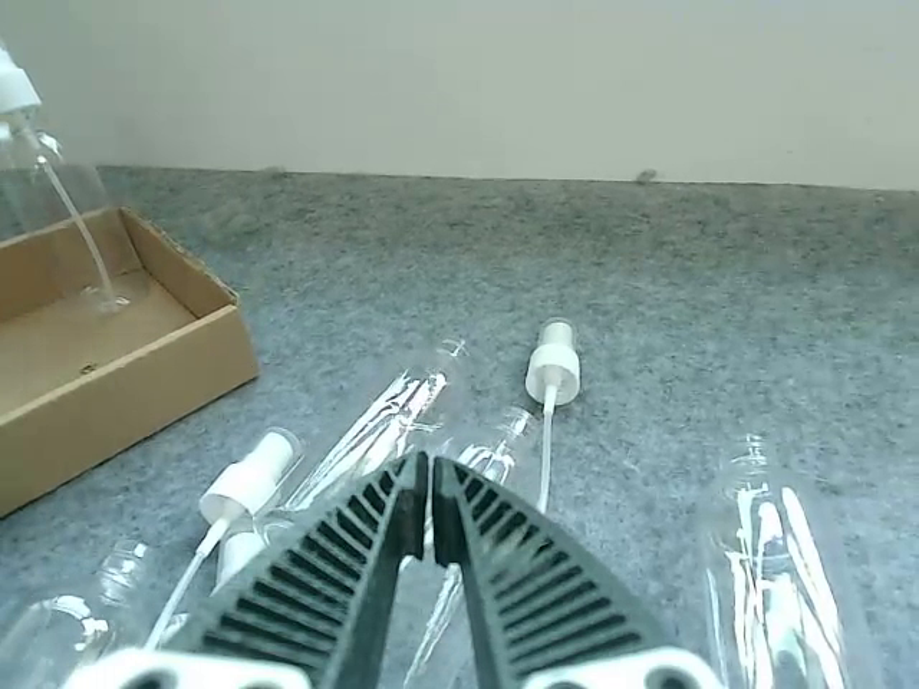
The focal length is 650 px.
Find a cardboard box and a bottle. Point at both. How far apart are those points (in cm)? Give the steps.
Cardboard box: at (91, 383), depth: about 24.7 cm
Bottle: at (786, 620), depth: about 20.3 cm
Difference in the image plane: about 25.3 cm
Depth difference = 24.7 - 20.3 = 4.4 cm
Straight-line distance = sqrt(difference in the image plane^2 + depth difference^2) = sqrt(25.3^2 + 4.4^2) = 25.7 cm
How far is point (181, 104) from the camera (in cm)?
46.8
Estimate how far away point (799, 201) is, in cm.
39.3
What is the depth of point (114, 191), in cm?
47.6
